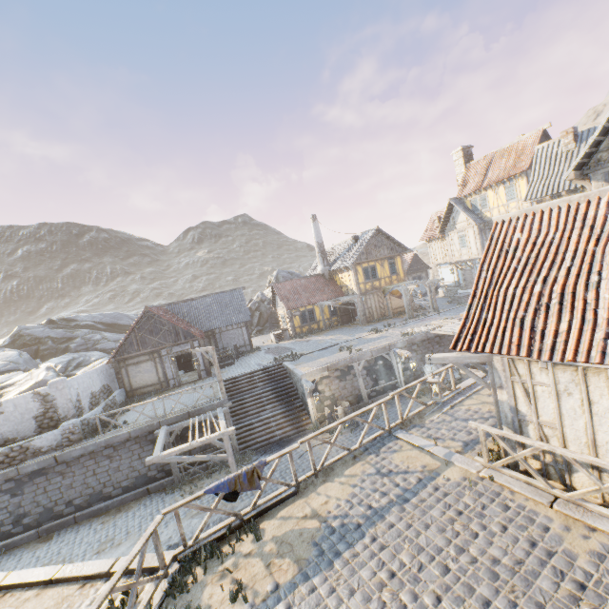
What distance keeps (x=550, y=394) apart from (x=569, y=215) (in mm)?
4309

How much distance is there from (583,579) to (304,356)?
1833 cm

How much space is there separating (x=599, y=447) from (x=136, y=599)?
936 centimetres

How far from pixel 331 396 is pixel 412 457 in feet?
34.5

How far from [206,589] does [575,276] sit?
9.76 metres

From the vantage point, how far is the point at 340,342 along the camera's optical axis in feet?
80.1

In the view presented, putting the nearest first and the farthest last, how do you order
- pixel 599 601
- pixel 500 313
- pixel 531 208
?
1. pixel 599 601
2. pixel 500 313
3. pixel 531 208

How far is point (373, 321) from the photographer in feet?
96.6

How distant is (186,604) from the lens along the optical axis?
5.73 meters

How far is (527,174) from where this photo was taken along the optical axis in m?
23.3

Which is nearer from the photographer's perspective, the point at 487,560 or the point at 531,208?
the point at 487,560

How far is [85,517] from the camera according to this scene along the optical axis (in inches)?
562

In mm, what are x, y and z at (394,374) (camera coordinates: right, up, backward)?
(6008, -4673, -20344)

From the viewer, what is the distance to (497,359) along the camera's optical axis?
6.91 m

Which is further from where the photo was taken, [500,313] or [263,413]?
[263,413]

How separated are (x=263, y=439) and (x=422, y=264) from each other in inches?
1418

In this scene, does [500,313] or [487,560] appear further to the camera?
[500,313]

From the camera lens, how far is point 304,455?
15633 millimetres

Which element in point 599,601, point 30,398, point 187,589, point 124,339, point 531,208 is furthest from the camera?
point 124,339

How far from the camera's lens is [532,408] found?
6.48 meters

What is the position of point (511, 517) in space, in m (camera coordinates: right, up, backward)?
(4.12, -4.23, -6.05)

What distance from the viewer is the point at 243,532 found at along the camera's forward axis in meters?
7.17

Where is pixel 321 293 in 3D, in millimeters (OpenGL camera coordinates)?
(1738, 1142, -31781)
